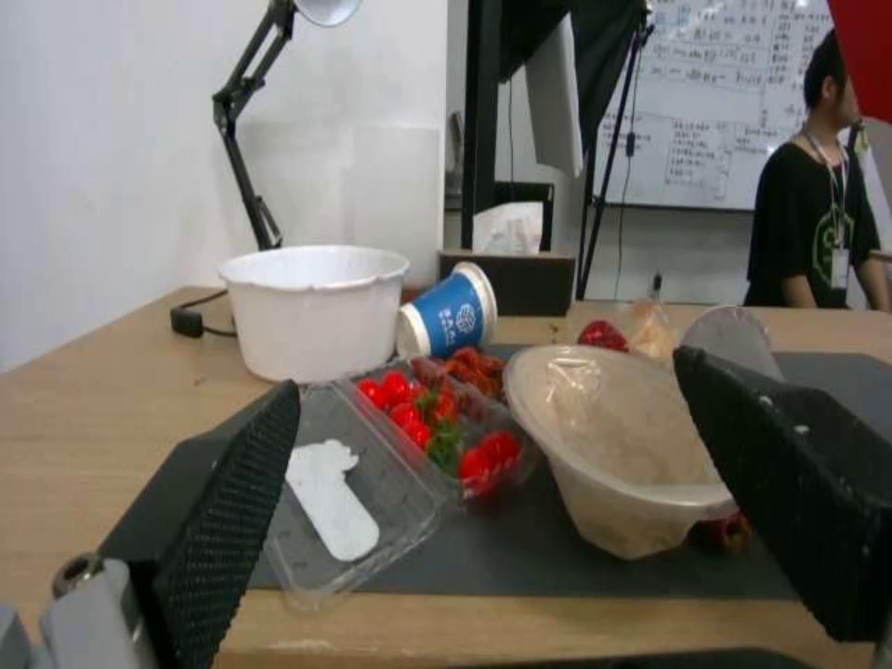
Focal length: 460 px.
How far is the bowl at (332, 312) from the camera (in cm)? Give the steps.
True size ≈ 17.6 cm
Endpoints: (234, 316), (397, 311)
Apparent size = sqrt((397 - 234)^2 + (316 - 311)^2) = 163 px
Distance = focal length * true size / apparent size = 460 * 17.6 / 163 = 49.7 cm
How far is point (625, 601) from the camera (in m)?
0.26
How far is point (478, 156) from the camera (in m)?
1.00
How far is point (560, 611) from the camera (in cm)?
25.4
